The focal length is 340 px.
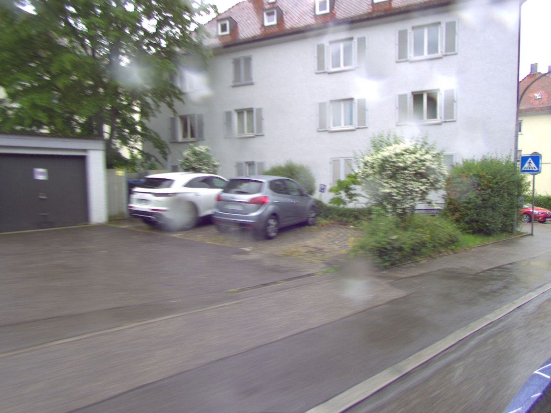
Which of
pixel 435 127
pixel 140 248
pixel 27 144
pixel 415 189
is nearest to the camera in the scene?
pixel 140 248

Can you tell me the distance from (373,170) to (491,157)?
6850 millimetres

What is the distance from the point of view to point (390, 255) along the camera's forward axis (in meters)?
6.85

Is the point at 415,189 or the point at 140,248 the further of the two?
the point at 415,189

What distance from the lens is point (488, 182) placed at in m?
11.1

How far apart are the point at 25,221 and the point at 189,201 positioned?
15.4 feet

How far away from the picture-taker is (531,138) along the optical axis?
3256cm

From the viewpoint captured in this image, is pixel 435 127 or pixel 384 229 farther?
pixel 435 127

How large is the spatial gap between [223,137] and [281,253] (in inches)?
504

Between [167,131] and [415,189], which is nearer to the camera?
[415,189]

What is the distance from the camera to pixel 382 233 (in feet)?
22.2

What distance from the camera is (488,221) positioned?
36.6 feet

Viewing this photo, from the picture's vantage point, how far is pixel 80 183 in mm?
10626

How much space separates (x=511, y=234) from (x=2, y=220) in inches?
644

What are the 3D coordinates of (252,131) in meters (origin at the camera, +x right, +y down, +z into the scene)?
(-1.21, -3.90, 18.40)

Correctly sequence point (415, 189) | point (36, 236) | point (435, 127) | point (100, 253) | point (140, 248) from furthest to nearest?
point (435, 127), point (36, 236), point (415, 189), point (140, 248), point (100, 253)

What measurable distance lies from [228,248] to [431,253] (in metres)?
4.76

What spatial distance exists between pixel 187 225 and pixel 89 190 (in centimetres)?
356

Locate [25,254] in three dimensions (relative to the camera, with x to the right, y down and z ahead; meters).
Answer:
(-4.97, 0.91, 6.75)

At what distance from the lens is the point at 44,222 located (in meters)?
9.98

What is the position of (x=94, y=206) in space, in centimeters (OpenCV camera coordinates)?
(-568, 1, 1067)

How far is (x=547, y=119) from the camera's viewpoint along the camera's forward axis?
31.9 meters

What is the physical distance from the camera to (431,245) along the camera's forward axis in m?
8.14
